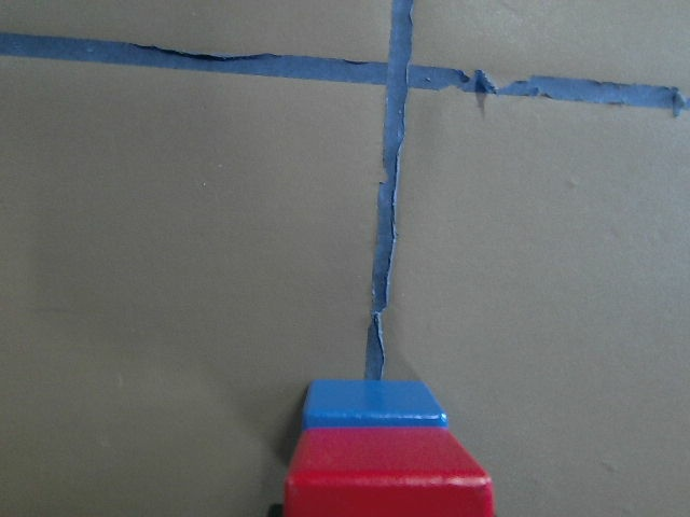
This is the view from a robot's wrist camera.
* **more remote of the point at (361, 362) and the blue block:** The point at (361, 362)
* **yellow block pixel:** Not in the image
